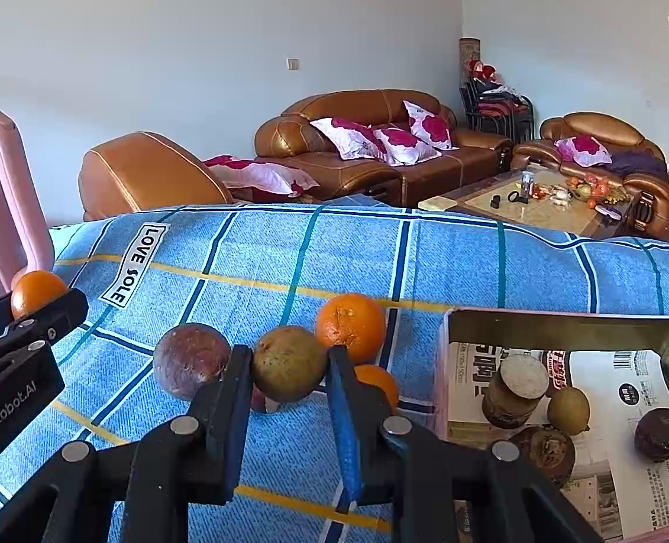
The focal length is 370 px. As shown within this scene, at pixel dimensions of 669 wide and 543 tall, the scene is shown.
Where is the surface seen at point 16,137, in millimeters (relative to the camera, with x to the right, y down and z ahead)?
(-247, -106, 189)

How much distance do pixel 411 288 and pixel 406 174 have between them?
6.499 ft

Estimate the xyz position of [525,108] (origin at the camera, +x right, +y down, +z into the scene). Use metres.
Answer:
(2.120, -1.707, 3.243)

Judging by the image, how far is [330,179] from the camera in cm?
186.3

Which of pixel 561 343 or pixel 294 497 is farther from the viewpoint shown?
pixel 561 343

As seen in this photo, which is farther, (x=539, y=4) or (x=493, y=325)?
(x=539, y=4)

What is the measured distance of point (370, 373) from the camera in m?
0.189

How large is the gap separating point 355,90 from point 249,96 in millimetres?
1008

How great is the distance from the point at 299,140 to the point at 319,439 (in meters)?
2.258

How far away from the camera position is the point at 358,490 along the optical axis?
69mm

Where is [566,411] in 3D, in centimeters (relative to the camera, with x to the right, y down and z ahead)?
(13.2, 7.7, 16.1)

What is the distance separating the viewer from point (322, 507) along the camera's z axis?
14.7cm

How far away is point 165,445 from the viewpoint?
67 mm

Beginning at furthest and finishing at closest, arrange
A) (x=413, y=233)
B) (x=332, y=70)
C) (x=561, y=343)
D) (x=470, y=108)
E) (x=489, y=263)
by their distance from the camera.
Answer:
(x=470, y=108) → (x=332, y=70) → (x=413, y=233) → (x=489, y=263) → (x=561, y=343)

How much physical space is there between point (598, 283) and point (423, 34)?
3.907 meters

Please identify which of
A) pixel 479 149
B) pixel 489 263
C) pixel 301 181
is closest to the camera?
pixel 489 263

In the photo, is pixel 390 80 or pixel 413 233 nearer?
pixel 413 233

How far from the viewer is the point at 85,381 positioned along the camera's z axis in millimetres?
204

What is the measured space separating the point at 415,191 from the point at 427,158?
444mm

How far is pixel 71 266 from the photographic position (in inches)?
12.83

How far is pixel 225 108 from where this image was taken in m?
2.182

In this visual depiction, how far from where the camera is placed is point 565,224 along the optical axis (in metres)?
1.242

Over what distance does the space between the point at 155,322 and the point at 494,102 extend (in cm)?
388.9
